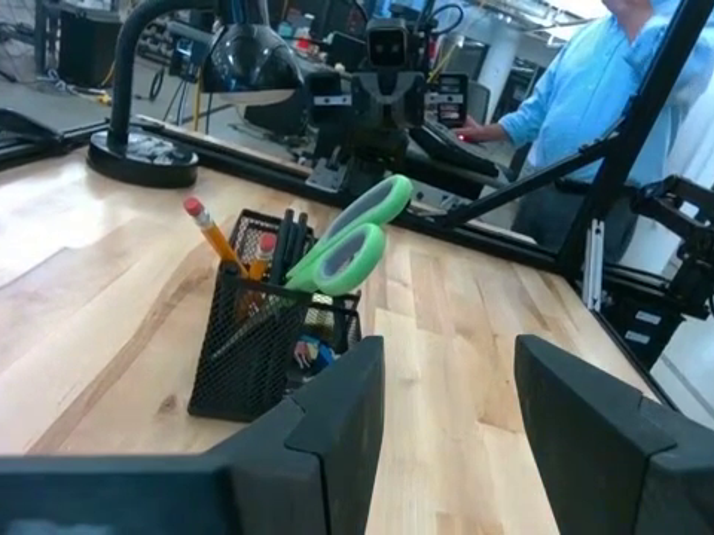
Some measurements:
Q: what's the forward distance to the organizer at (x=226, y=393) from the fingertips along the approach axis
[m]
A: around 0.125 m
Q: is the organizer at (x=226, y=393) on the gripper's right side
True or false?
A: false
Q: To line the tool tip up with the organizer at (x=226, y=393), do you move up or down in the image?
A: down
